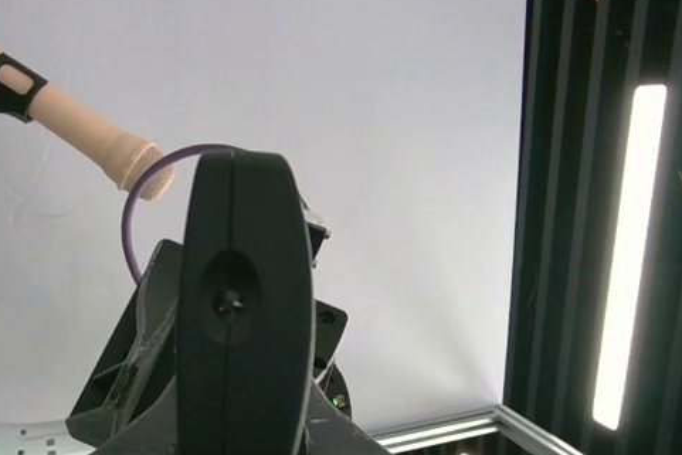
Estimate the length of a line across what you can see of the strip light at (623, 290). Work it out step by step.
Physical size ≈ 120.0 cm
Endpoints: (605, 425), (651, 85)
Apparent size = sqrt((651 - 605)^2 + (425 - 85)^2) = 343 px
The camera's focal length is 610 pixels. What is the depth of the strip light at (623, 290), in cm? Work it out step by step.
Distance from the camera = focal length * physical size / apparent size = 610 * 120.0 / 343 = 213.4 cm
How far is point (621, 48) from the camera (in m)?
2.120
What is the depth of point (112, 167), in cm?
51.7
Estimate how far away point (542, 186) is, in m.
2.366
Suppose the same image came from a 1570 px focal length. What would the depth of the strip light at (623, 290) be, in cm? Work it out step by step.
Distance from the camera = focal length * physical size / apparent size = 1570 * 120.0 / 343 = 549.3 cm
